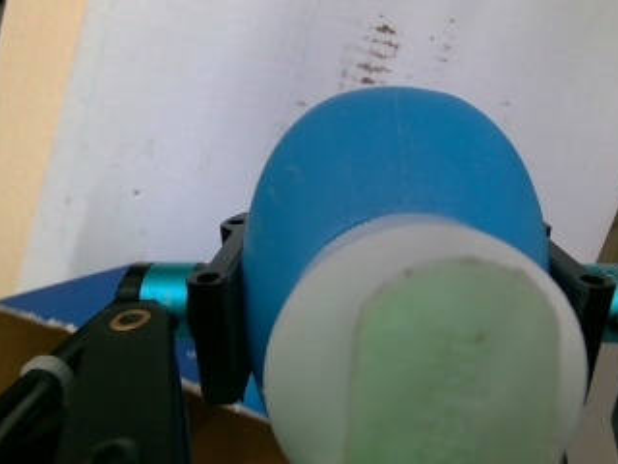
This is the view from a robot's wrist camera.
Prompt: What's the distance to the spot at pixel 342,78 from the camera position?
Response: Around 36.3 cm.

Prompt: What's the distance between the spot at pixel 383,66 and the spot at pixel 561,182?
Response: Around 18.2 cm.

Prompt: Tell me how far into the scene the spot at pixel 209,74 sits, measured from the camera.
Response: Around 38.1 cm.

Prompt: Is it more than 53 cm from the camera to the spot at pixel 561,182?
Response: No.

